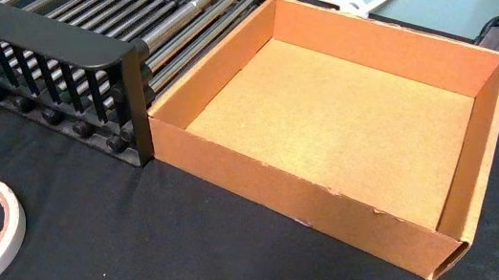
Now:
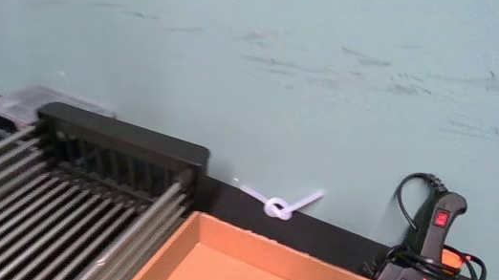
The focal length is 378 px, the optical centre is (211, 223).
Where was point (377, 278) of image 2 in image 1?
[477, 44]
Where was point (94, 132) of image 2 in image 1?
out of view
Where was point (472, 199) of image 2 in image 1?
out of view
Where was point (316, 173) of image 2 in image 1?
out of view
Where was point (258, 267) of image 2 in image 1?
[338, 57]
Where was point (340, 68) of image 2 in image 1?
out of view
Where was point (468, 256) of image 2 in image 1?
out of view
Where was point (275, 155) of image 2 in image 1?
out of view
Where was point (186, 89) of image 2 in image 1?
out of view
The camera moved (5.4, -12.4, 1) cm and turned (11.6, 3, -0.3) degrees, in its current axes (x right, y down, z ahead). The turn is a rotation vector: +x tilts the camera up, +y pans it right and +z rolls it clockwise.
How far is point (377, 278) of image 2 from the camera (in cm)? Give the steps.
Same point in image 1: (477, 44)
Lens distortion: small
Corrected for the turn = (477, 44) rotated by (-11.6, -3, 0.3) degrees = (432, 136)
Shift in y = 136 - 278 = -142 px
Pixels from centre = 136 - 223 = -87 px
Depth = (focal length * move down - pixels from centre * move ahead) / shift = (378 * (-12.4) - (-87) * 1) / (-142) = (-4687.2 - (-87)) / (-142) = -4600.2 / (-142) = 32.4 cm
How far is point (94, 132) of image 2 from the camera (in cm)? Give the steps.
Same point in image 1: out of view, so can't triangulate
Estimated depth ~ 39.4 cm
